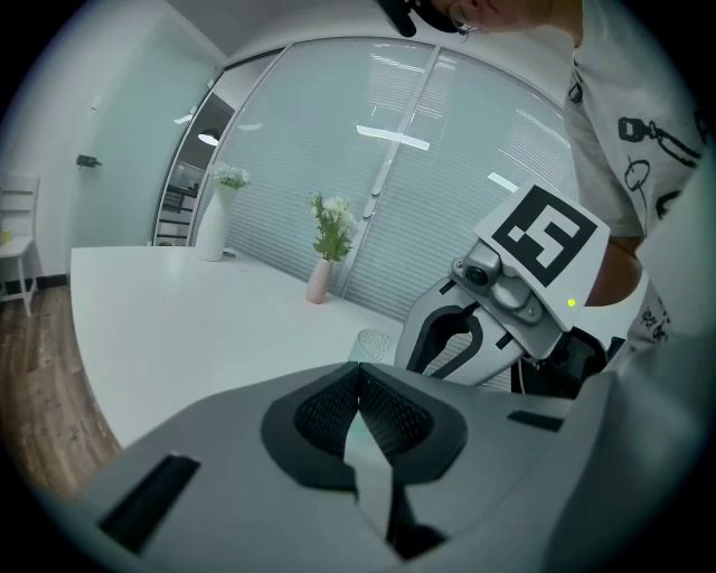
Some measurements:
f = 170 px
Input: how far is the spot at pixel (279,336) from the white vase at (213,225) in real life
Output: 42.0 centimeters
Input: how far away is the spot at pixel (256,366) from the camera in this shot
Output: 20.0 centimeters
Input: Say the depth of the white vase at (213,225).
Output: 40.6 centimeters
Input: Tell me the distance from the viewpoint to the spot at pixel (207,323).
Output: 22.0 centimeters
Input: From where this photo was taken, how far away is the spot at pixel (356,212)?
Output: 64.6 centimeters
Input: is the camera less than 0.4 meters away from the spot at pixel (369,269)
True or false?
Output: false
